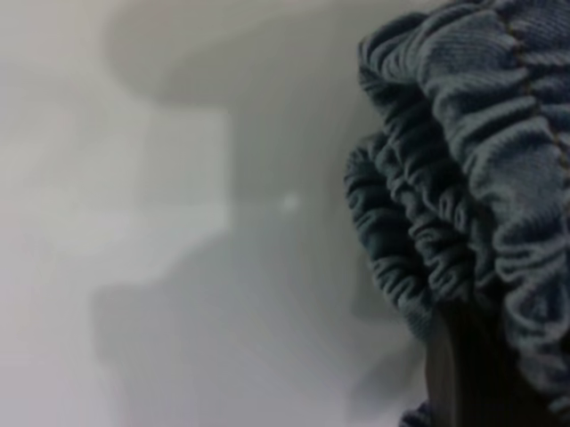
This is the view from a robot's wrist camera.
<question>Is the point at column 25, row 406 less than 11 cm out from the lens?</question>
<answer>No</answer>
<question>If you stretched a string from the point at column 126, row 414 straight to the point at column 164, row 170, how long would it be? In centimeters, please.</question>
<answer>7.6 cm</answer>
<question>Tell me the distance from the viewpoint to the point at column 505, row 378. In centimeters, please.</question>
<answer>9.4 cm</answer>
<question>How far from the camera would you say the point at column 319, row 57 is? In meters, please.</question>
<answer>0.162 m</answer>
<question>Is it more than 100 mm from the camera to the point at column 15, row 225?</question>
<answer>Yes</answer>
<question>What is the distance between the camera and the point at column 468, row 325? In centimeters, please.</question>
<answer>11.2 cm</answer>
